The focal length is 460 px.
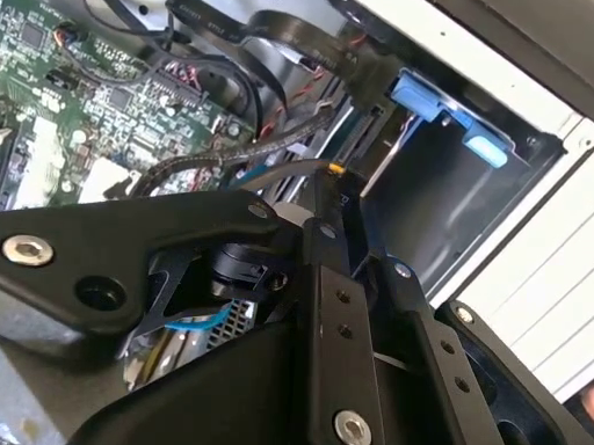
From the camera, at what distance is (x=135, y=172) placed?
1.043 ft

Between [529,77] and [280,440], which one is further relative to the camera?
[529,77]

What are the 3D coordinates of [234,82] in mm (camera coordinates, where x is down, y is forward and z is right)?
(-89, 296, -39)

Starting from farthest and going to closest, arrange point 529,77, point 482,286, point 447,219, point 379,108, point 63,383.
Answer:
point 482,286, point 447,219, point 379,108, point 529,77, point 63,383

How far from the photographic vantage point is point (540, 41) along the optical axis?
5.12 inches

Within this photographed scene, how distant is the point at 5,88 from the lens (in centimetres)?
30.1

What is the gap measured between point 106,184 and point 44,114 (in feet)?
0.19

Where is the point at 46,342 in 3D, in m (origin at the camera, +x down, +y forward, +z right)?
(0.017, 0.067, -0.036)

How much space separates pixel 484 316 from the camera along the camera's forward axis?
0.38 metres

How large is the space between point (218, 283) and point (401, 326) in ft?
0.14

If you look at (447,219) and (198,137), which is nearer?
(447,219)

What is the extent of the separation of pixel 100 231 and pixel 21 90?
0.28m

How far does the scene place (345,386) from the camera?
7.2 centimetres

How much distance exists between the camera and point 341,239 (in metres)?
0.12

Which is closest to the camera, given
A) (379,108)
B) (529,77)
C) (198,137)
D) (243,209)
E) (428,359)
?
(428,359)

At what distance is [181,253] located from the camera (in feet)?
0.31

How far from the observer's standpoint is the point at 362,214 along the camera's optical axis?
148mm

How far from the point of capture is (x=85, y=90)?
0.980 ft

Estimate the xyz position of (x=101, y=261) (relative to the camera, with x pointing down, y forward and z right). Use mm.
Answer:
(6, 76, -32)

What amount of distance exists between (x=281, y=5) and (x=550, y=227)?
265 millimetres

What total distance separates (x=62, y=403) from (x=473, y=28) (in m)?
0.14

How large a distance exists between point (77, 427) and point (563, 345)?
16.96 inches

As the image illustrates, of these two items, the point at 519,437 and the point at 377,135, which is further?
the point at 377,135
